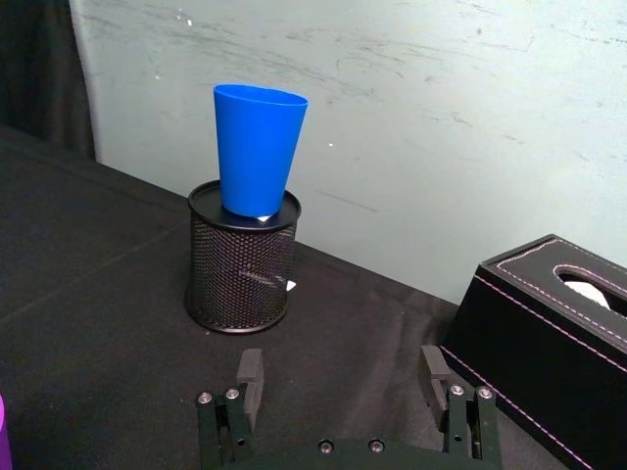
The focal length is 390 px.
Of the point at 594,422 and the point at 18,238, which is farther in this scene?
the point at 18,238

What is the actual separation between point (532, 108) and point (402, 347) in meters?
0.390

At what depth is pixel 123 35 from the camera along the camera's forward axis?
2.569ft

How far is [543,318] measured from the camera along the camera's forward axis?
0.808 feet

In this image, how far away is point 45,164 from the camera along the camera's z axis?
0.505 meters

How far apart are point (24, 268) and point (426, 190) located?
52.8 centimetres

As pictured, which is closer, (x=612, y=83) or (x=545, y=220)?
(x=612, y=83)

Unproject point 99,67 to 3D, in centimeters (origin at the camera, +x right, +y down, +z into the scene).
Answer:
(-47.2, -37.3, 84.5)

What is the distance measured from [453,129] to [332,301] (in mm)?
353

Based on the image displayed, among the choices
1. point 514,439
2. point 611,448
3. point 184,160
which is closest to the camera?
point 611,448

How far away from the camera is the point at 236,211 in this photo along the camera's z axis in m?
0.272

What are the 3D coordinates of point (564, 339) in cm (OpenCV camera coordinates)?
(15.7, 6.5, 23.9)

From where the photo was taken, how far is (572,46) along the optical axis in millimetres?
468

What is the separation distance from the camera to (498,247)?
1.974 ft

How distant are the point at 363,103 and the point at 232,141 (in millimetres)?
418

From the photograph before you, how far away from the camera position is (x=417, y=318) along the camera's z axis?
359 millimetres

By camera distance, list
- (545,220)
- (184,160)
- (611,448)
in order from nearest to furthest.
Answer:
(611,448), (545,220), (184,160)

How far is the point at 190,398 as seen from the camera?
0.249 m

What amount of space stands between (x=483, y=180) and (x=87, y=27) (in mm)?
856

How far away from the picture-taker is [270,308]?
306 millimetres

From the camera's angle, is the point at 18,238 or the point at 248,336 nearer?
the point at 248,336

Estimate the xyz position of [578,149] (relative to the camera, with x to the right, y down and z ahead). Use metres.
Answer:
(0.351, -0.114, 0.505)

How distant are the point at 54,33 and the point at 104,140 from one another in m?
0.237
